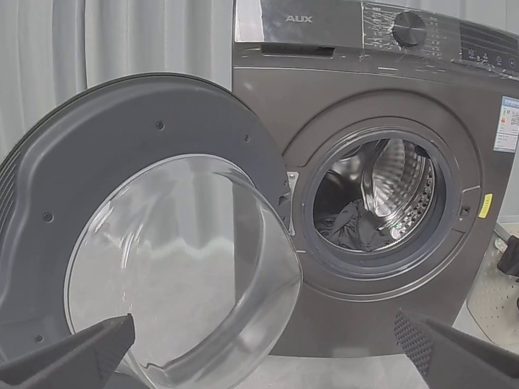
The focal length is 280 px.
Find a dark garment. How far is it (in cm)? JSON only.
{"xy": [352, 229], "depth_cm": 67.3}
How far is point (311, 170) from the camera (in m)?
0.506
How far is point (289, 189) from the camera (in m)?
0.469
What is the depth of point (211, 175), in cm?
31.4
